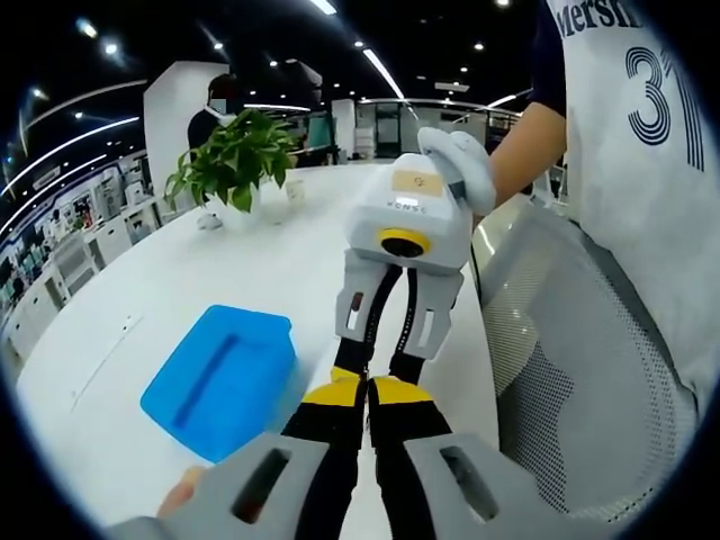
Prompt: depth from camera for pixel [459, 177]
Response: 0.113 metres

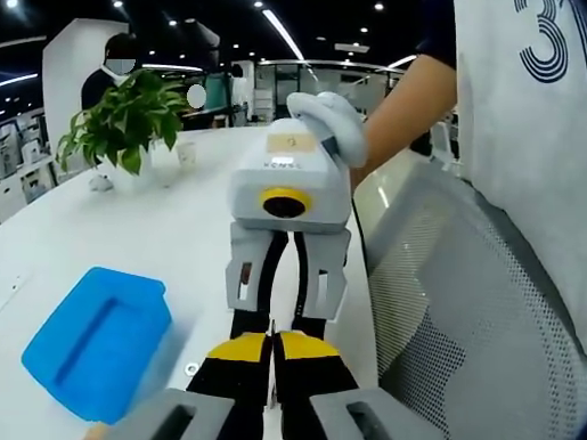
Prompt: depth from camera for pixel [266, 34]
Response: 4.053 metres

